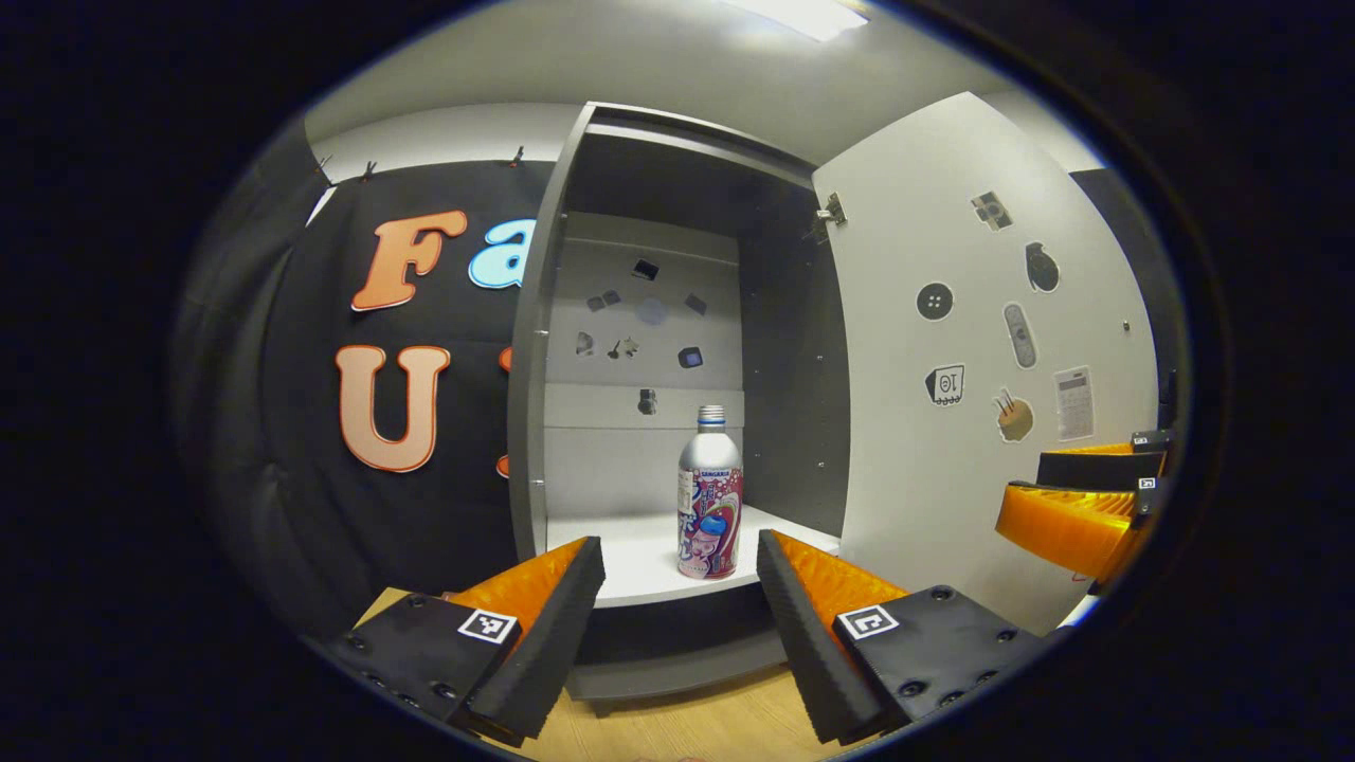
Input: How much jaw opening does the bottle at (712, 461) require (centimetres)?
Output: I'd put it at 5.7 cm.
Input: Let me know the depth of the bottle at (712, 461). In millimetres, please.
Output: The bottle at (712, 461) sits about 290 mm away.
